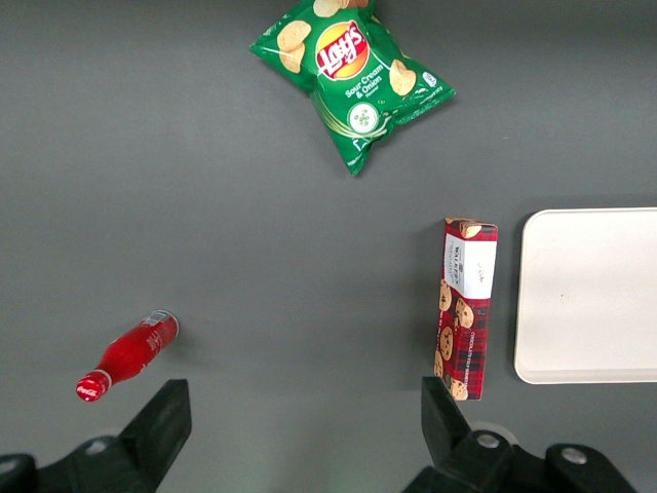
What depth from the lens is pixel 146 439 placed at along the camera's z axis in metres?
0.115

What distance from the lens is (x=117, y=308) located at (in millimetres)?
599

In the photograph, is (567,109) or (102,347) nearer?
(567,109)

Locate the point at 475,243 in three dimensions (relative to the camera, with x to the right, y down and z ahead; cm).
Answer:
(17.6, -1.0, 48.6)

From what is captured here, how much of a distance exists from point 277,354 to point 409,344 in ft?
0.660

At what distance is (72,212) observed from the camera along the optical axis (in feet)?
1.876

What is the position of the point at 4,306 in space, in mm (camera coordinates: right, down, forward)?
(-494, 83, 599)

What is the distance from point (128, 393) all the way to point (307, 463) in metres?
0.307

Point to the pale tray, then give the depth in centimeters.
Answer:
(590,298), 58.4 centimeters

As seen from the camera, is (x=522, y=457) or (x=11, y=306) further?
(x=11, y=306)

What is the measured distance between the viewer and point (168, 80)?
536 millimetres

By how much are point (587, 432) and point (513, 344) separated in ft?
0.650

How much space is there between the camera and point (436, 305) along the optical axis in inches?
23.31

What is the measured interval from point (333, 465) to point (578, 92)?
26.07 inches

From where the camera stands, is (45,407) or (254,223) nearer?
(254,223)

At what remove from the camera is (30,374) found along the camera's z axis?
0.620 metres

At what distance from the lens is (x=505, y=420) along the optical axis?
2.055 feet

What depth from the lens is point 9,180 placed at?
563 mm
